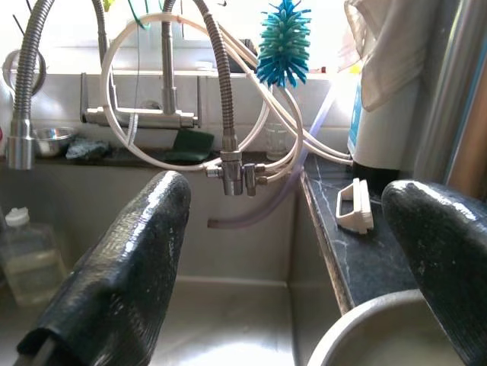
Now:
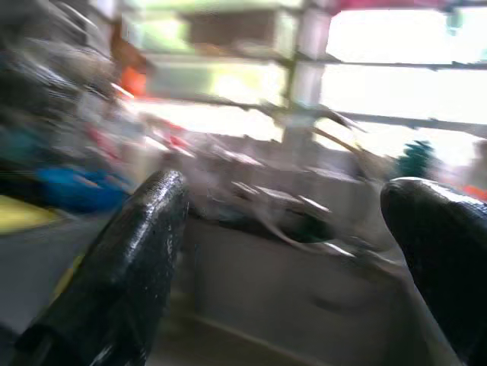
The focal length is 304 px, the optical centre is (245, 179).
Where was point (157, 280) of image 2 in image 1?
on the gripper
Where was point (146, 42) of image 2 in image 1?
out of view
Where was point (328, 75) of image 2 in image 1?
out of view
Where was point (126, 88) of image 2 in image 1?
out of view
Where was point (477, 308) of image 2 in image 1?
on the gripper
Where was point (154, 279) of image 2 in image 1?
on the gripper
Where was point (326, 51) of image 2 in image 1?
out of view
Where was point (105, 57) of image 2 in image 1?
out of view
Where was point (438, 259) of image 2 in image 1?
on the gripper
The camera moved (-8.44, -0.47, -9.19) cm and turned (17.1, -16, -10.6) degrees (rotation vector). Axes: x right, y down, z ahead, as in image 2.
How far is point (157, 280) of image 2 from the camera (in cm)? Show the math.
Match in image 1: it moves with the camera, so can't triangulate
Estimated depth ~ 6.9 cm
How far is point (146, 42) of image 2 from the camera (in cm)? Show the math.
Match in image 1: out of view, so can't triangulate
Estimated depth ~ 84.6 cm
